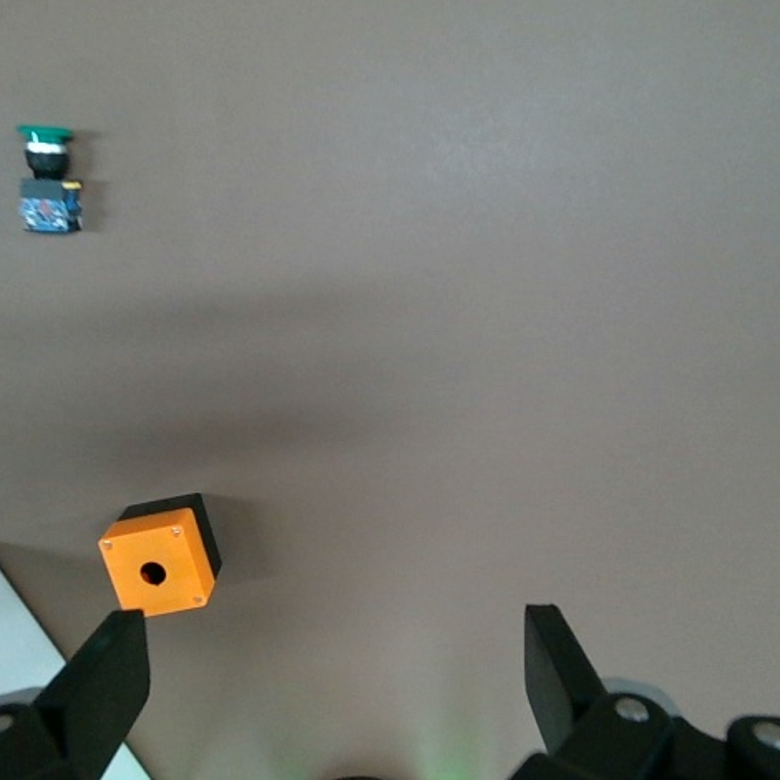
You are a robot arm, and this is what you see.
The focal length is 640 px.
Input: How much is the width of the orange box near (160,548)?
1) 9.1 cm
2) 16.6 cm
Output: 1) 9.1 cm
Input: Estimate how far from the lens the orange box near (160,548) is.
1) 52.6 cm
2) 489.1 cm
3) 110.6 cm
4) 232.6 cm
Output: 1) 52.6 cm
